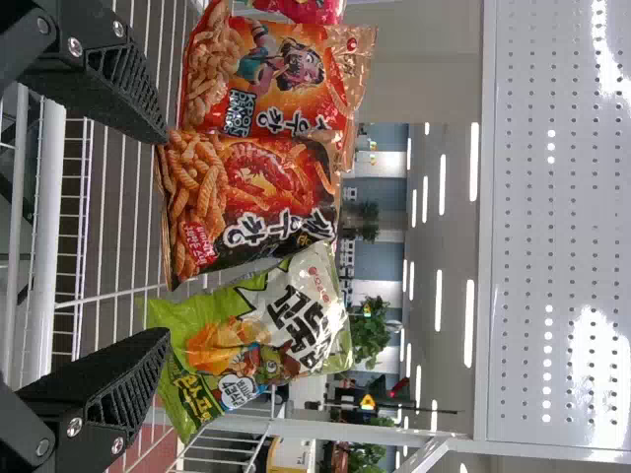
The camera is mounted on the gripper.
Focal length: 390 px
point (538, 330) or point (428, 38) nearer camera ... point (538, 330)
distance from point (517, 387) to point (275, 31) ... 0.495 m
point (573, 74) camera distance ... 0.461 m
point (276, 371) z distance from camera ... 0.422 m
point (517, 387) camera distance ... 0.451 m
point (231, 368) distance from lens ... 0.410 m
